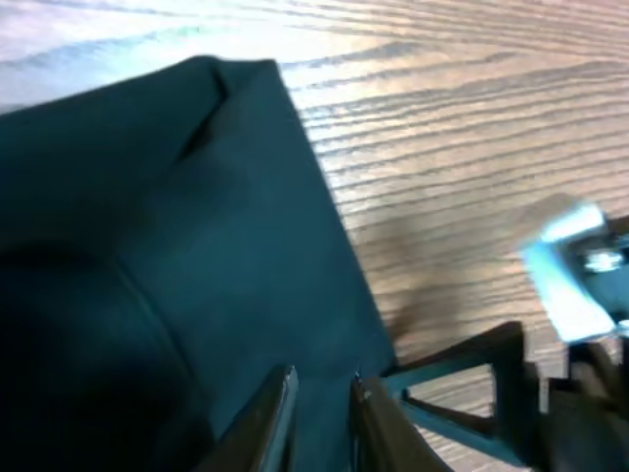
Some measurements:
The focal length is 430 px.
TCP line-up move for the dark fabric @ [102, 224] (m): left: 0.09, up: 0.00
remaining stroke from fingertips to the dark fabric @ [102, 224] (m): 0.08
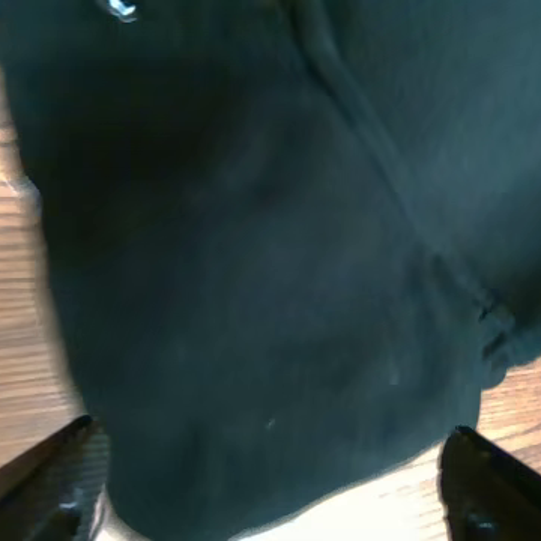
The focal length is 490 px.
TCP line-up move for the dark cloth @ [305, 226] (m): right: 0.01, up: 0.01
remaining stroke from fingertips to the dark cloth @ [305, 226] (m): 0.10
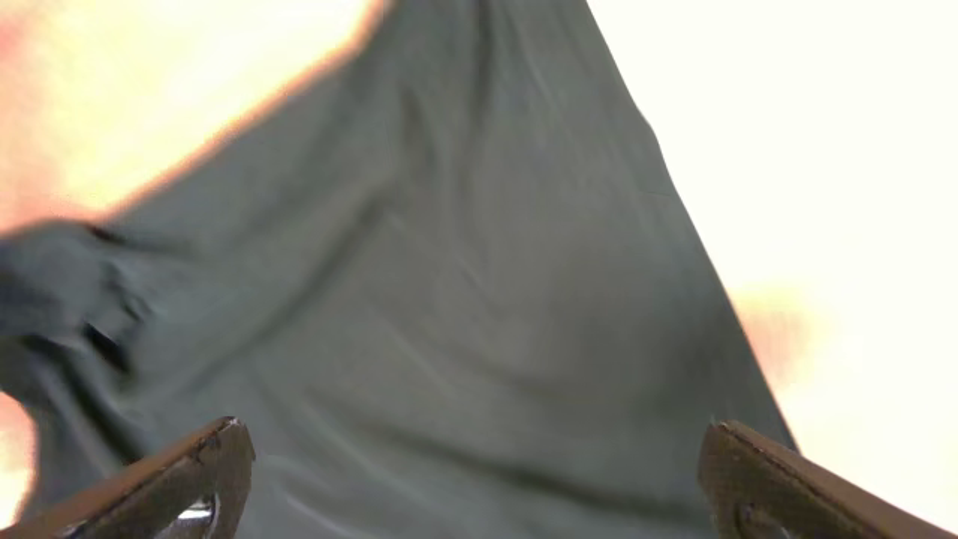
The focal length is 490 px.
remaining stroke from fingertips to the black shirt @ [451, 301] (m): 0.18
